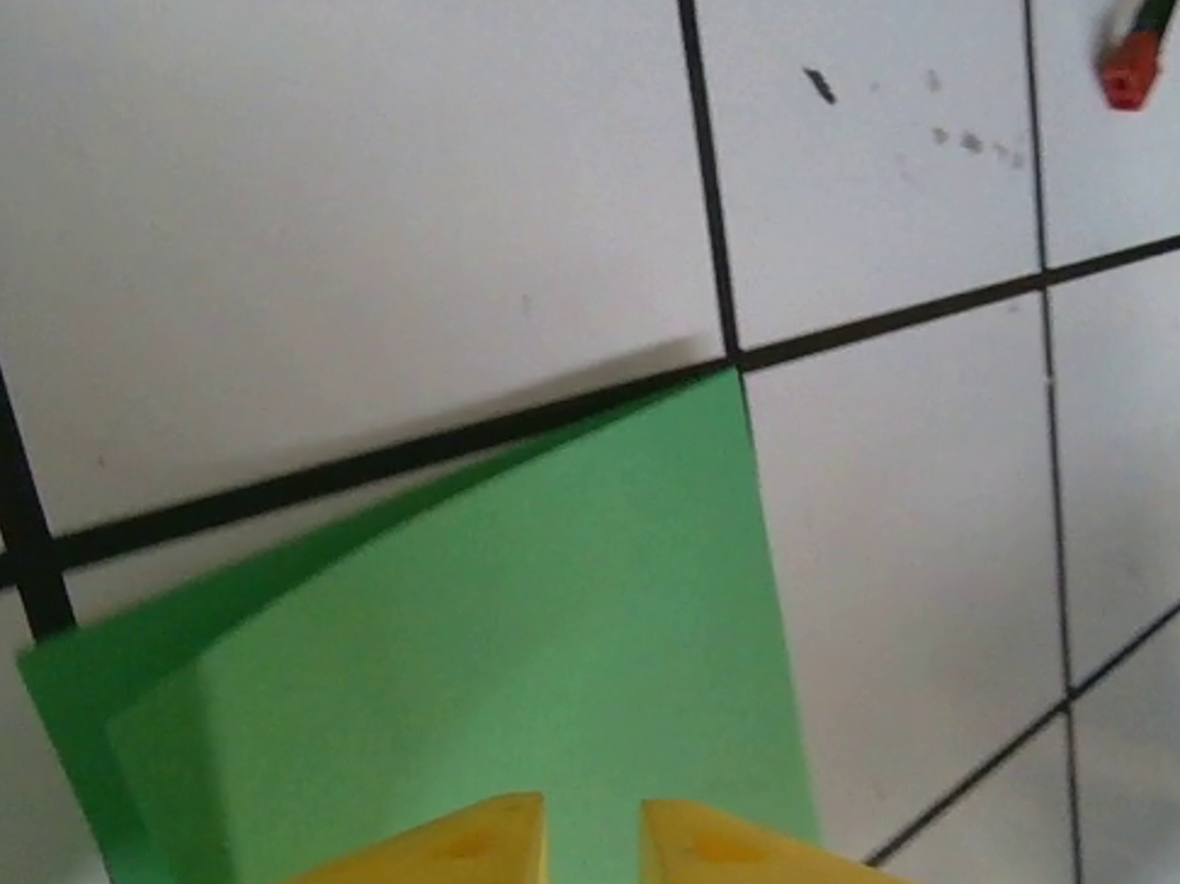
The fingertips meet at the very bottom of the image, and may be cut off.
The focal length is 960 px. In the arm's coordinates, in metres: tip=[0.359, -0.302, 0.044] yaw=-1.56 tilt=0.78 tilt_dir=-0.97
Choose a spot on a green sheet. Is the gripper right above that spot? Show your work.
Green sheet: pixel (566, 639)
Where the gripper would land: (418, 755)
Gap right in the picture ≈ 0.023 m
Gap up in the picture ≈ 0.012 m
Picture right, in the arm's axes = (cos(yaw), sin(yaw)) = (cos(-1.56), sin(-1.56)) = (0.011, -1.000)
Picture up, in the arm's axes = (-sin(yaw), cos(yaw)) = (1.000, 0.011)
Move = gap right × picture right + gap up × picture up = 0.023 × (0.011, -1.000) + 0.012 × (1.000, 0.011) = (0.012, -0.023) m
Goal = tip + move = (0.359, -0.302) + (0.012, -0.023) = (0.371, -0.325) m
Length of the move = √(0.012² + (-0.023)²) = 0.026 m
Lined up (within 0.02 m)? 0.026 ≥ 0.02, so no
